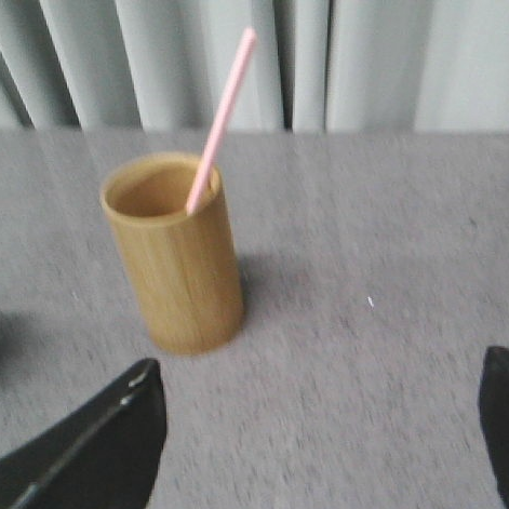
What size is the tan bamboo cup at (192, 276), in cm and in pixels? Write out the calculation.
Physical size ~ 14.9 cm
Edge pixels: (149, 156), (217, 345)
Size in pixels = sqrt((217 - 149)**2 + (345 - 156)**2) = 201 px
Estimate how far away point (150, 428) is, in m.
0.10
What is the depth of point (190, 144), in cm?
66.7
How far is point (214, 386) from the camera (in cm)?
38.9
